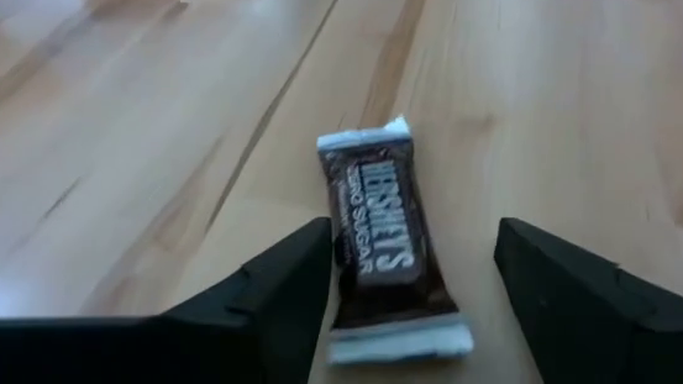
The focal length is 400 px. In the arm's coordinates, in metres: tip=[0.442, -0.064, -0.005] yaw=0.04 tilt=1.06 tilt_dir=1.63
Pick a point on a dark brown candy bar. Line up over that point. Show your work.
Dark brown candy bar: at (388, 247)
Where the gripper would land: (418, 235)
Error right in the image ≈ -0.008 m
Error up in the image ≈ -0.006 m
Image right, in the arm's axes = (cos(yaw), sin(yaw)) = (cos(0.04), sin(0.04)) = (0.999, 0.040)
Image up, in the arm's axes = (-sin(yaw), cos(yaw)) = (-0.040, 0.999)
Move = error right × image right + error up × image up = -0.008 × (0.999, 0.040) + (-0.006) × (-0.040, 0.999) = (-0.008, -0.006) m
Goal = tip + move = (0.442, -0.064) + (-0.008, -0.006) = (0.434, -0.070) m
Distance to move = √((-0.008)² + (-0.006)²) = 0.010 m
Lined up before the move (within 0.02 m)? 0.010 < 0.02, so yes
